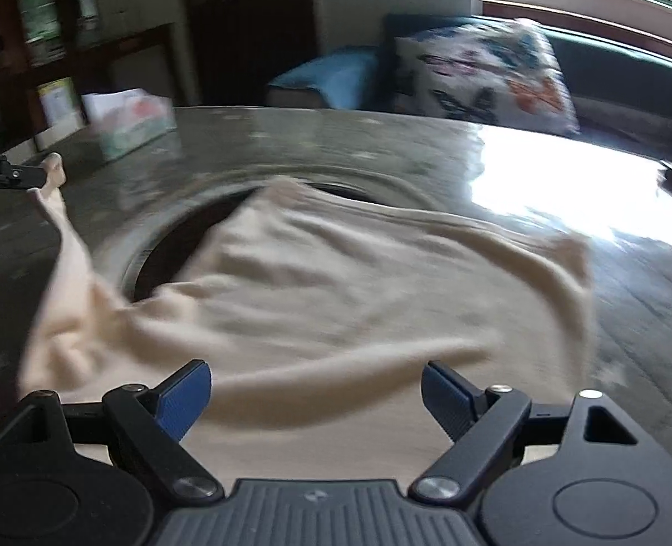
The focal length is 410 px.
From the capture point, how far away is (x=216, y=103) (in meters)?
2.432

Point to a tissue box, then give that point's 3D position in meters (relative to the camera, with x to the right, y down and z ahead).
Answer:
[132, 121], at (-0.280, -0.211, 0.500)

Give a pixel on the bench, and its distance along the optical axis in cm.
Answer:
(622, 271), 27.0 cm

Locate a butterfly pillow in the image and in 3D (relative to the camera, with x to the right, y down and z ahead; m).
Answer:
(489, 77), at (0.550, -0.688, 1.283)

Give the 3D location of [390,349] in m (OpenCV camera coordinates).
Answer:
(0.030, 0.043, 0.230)

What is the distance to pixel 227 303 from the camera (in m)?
0.272

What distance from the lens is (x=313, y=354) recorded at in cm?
23.4

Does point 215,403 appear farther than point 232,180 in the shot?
No

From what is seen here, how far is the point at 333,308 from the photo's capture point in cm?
26.2

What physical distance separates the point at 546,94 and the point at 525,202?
1221 millimetres

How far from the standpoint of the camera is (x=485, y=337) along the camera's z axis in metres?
0.229

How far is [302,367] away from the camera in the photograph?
0.731ft

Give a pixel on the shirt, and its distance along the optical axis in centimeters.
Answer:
[316,283], 28.2 centimeters

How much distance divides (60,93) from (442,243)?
15.780ft

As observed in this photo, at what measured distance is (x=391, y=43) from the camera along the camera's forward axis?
5.248 feet

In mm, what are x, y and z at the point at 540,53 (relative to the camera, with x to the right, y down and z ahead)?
(787, -823, 1272)

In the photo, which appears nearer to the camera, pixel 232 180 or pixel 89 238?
pixel 89 238

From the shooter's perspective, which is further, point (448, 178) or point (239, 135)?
point (239, 135)

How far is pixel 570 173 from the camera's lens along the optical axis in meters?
0.396

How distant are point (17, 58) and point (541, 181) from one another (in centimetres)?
477.4

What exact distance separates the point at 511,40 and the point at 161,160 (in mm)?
1413
